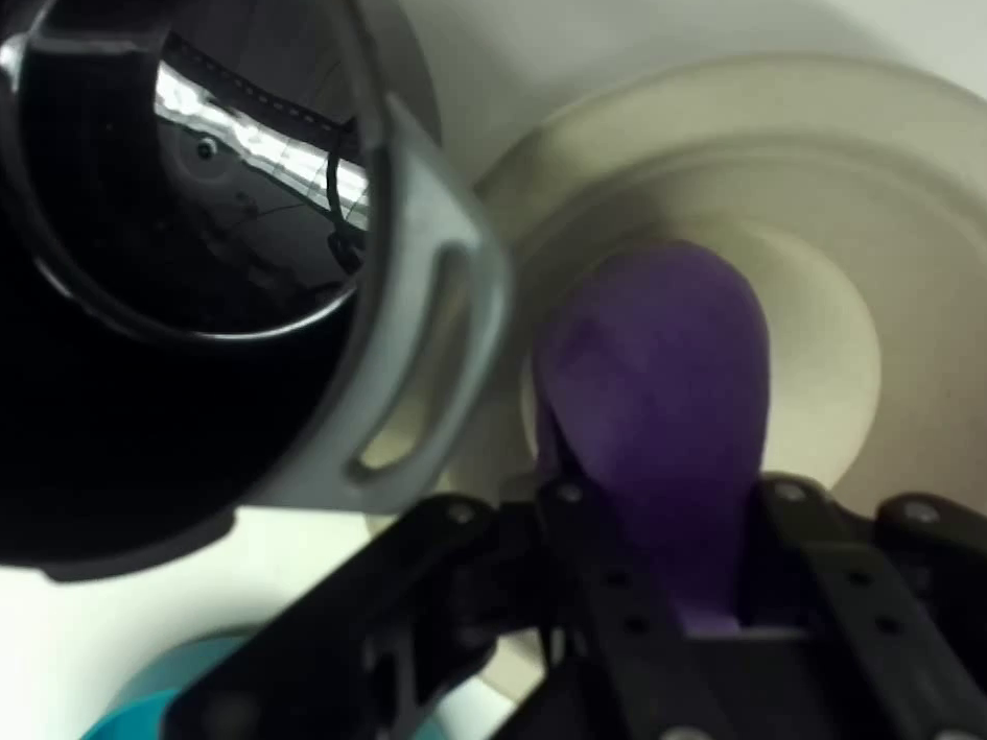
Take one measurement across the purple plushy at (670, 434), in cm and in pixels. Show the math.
Actual size ≈ 4.2 cm
Edge pixels: (539, 434), (765, 434)
Apparent size = 765 - 539 = 226 px
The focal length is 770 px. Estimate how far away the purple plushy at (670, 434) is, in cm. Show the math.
Distance = focal length · actual size / apparent size = 770 · 4.2 / 226 = 14.3 cm
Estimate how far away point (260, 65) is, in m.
0.167
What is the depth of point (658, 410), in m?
0.134
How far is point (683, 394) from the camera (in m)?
0.134
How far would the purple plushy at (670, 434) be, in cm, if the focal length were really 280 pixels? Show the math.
Distance = focal length · actual size / apparent size = 280 · 4.2 / 226 = 5.2 cm
